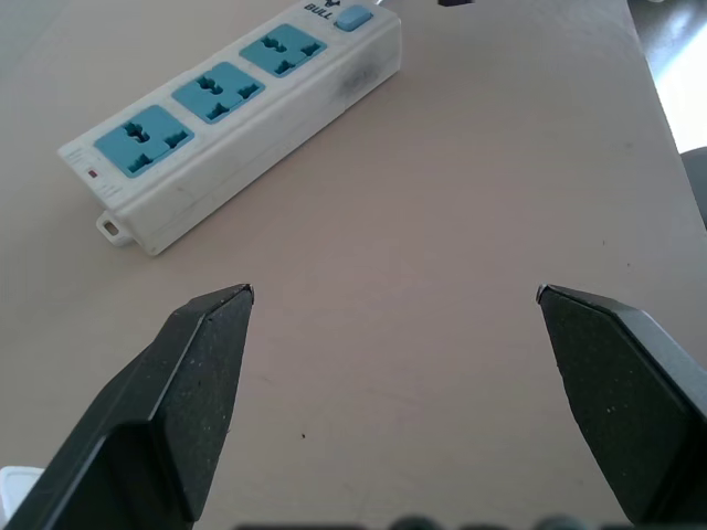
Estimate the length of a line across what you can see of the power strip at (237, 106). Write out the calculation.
Actual size ~ 6.3 cm
Edge pixels: (208, 58), (273, 164)
Apparent size = sqrt((273 - 208)**2 + (164 - 58)**2) = 124 px
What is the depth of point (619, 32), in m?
0.27
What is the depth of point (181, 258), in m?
0.21
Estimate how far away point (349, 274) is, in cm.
19.5
